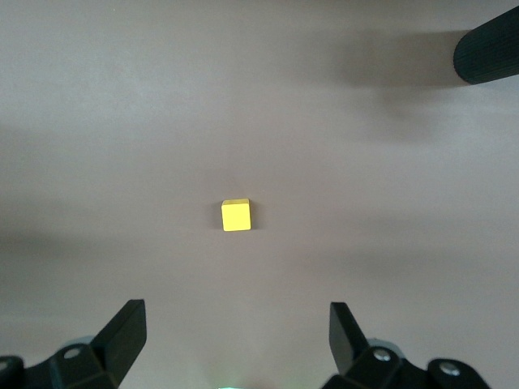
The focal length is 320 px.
Judging by eye, the small bright yellow cube @ column 235, row 210 is fifty-six centimetres from the camera.
The small bright yellow cube @ column 235, row 210 is positioned to the gripper's left.
